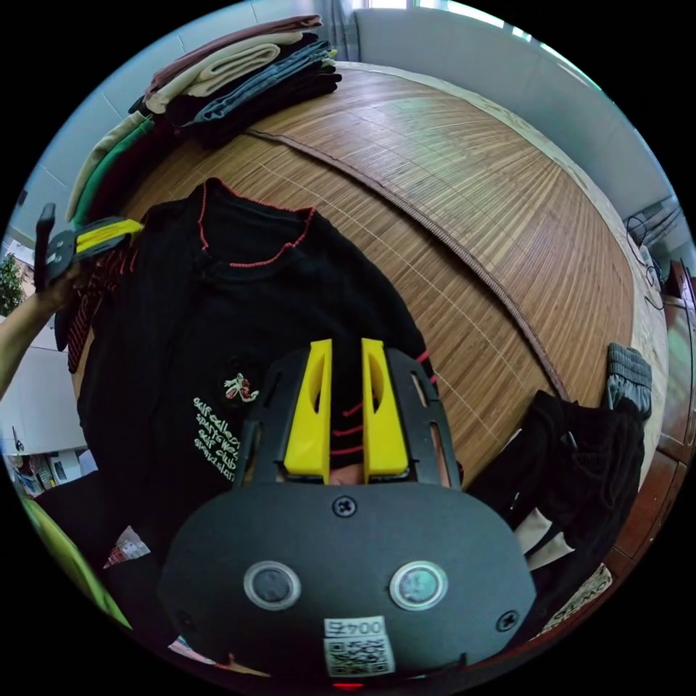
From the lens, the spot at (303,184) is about 159 mm away.
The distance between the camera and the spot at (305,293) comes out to 152 mm.
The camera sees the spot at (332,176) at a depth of 158 mm.
